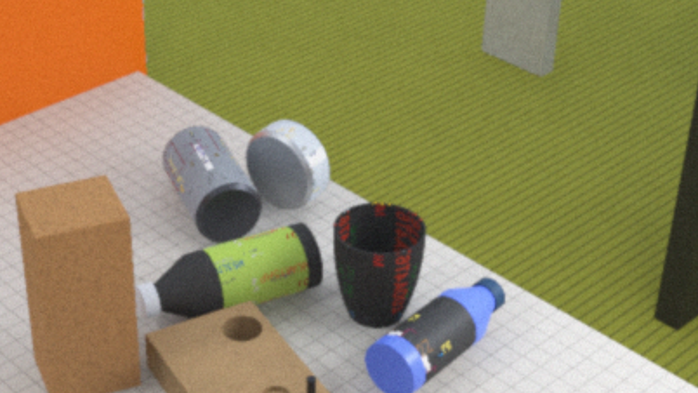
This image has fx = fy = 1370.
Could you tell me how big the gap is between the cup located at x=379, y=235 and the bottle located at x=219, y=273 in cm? Approximately 1.5 centimeters
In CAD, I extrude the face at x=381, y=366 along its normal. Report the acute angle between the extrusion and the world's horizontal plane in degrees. Approximately 0°
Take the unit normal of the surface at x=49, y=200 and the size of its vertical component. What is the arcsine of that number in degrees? Approximately 90°
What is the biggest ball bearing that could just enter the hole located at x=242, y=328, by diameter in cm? Approximately 3.4 centimeters
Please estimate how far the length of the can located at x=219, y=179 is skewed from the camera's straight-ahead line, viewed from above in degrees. Approximately 24°
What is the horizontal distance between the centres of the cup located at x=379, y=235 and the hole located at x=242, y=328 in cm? Approximately 13.6 centimeters
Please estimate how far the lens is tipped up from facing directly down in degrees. Approximately 57°
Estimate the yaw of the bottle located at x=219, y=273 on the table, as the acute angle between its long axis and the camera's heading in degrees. Approximately 60°
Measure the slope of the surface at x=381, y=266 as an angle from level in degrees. Approximately 88°
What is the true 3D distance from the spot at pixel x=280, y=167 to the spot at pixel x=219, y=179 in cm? Approximately 7.6 centimeters
